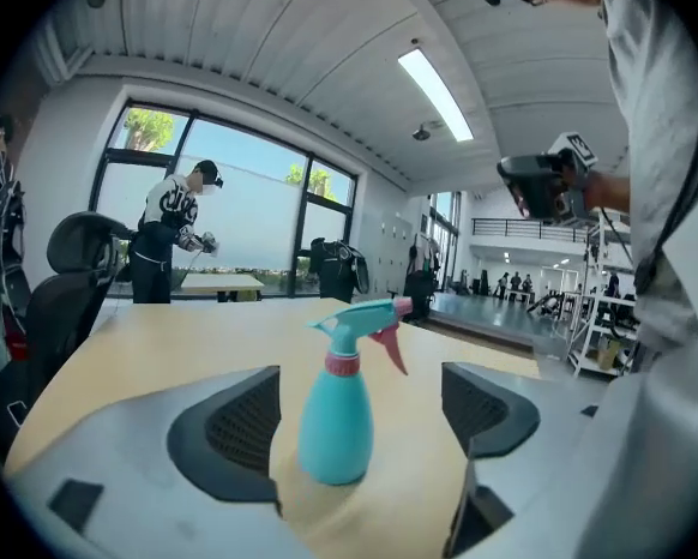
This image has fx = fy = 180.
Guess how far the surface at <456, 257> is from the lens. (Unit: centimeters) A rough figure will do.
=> 481 cm.
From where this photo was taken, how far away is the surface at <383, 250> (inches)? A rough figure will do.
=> 108 in.
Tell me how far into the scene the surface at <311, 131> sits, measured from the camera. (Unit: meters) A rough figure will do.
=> 2.01 m.
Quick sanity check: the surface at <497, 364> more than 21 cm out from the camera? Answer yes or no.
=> Yes.
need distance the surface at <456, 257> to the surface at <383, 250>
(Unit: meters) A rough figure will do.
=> 3.36 m.
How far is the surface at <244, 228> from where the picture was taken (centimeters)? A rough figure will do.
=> 213 cm.
